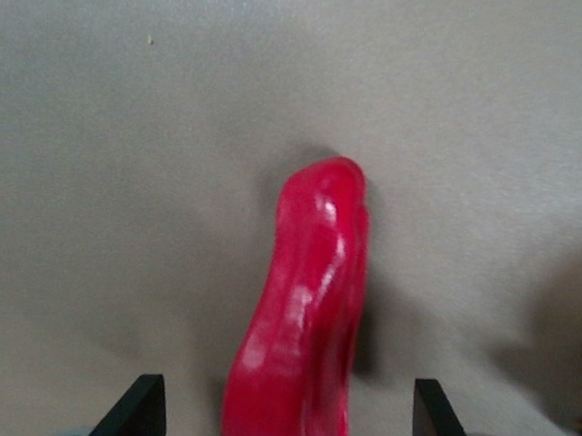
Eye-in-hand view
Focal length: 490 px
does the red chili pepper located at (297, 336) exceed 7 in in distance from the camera No
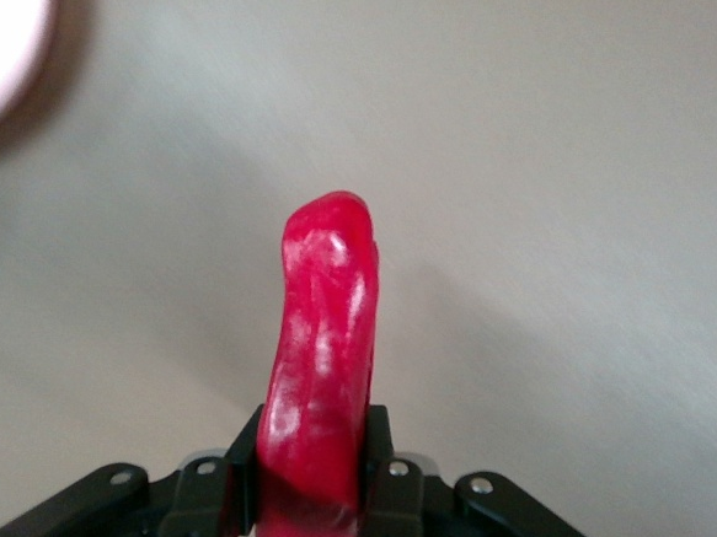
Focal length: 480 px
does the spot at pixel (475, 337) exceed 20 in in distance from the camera No
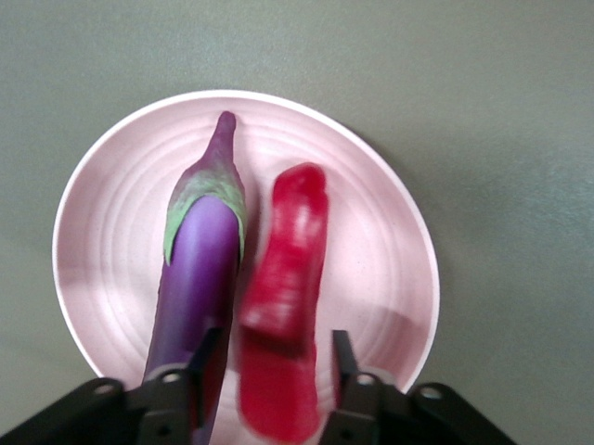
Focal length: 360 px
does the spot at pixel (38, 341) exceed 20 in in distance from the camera No
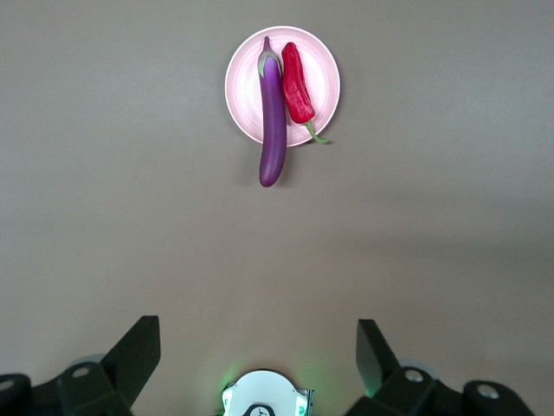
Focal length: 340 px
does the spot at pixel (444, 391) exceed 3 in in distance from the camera Yes
